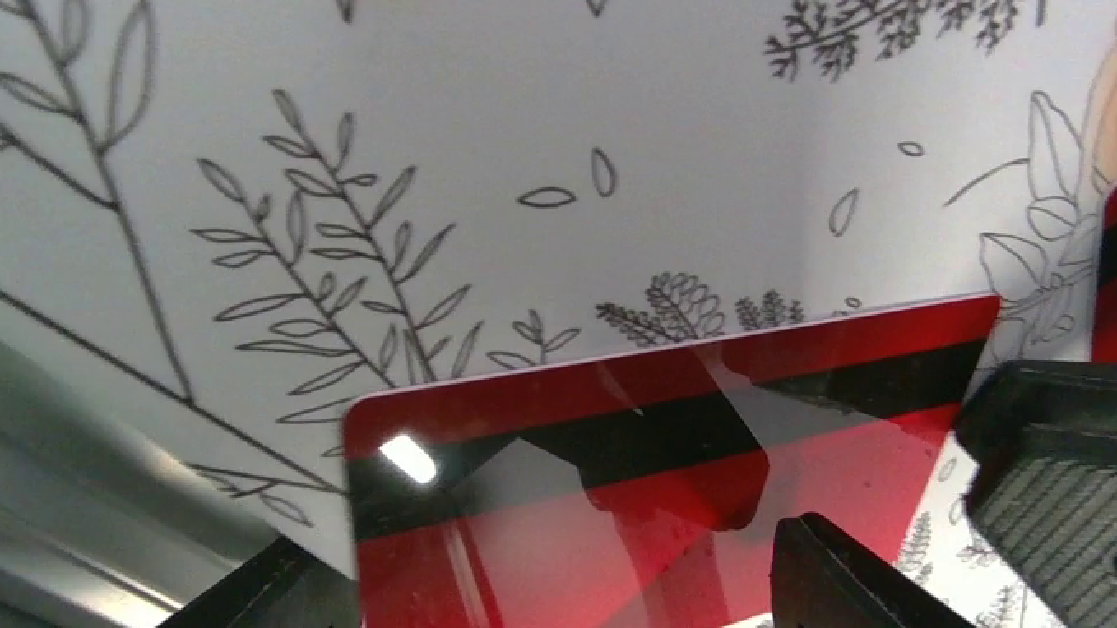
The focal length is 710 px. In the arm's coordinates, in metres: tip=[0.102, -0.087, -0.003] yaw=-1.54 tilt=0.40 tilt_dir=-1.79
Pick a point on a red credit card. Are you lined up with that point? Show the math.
Red credit card: pixel (576, 492)
Going straight down, the gripper lands at: (571, 551)
Error right in the image ~ -0.001 m
Error up in the image ~ 0.016 m
Image right, in the arm's axes = (cos(yaw), sin(yaw)) = (cos(-1.54), sin(-1.54)) = (0.031, -1.000)
Image up, in the arm's axes = (-sin(yaw), cos(yaw)) = (1.000, 0.031)
Move = error right * image right + error up * image up = -0.001 * (0.031, -1.000) + 0.016 * (1.000, 0.031) = (0.016, 0.001) m
Goal = tip + move = (0.102, -0.087) + (0.016, 0.001) = (0.118, -0.086) m
Distance to move = sqrt(0.016**2 + 0.001**2) = 0.016 m
Lined up (within 0.02 m)? 0.016 < 0.02, so yes
